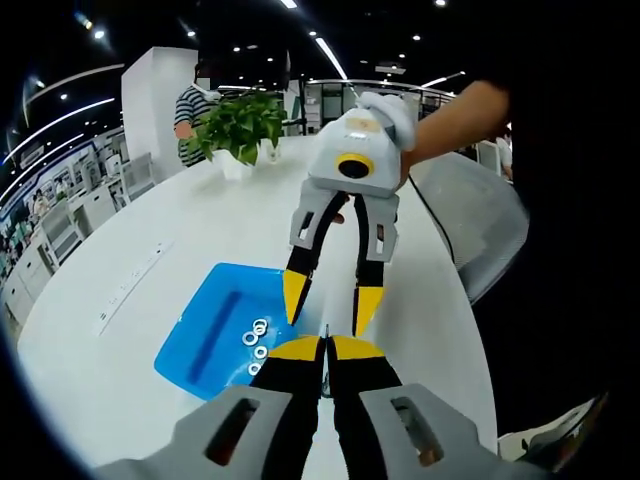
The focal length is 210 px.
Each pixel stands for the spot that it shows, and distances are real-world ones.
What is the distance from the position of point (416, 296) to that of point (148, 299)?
42.7 cm

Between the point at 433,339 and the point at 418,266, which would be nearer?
the point at 433,339

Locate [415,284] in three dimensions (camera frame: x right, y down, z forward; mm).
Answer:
(136, 65, 290)

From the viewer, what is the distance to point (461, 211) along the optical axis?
38.0 centimetres

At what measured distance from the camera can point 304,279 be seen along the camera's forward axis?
0.176m

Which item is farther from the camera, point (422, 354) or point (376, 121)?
point (422, 354)

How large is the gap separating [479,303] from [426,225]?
22.4 cm

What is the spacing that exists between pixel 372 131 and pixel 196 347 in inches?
11.01

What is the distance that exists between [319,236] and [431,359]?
0.188 metres

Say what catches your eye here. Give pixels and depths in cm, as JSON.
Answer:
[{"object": "container", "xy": [205, 336], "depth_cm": 21.0}]

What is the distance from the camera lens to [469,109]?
0.598 ft

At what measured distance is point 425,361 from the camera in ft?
0.622

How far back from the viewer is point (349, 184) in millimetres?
172

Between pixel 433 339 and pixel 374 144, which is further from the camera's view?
pixel 433 339

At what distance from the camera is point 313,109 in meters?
5.239

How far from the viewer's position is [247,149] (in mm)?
615

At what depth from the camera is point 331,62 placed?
378.5 cm

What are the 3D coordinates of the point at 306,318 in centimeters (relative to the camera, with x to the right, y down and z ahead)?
(-2.2, 9.7, 25.1)
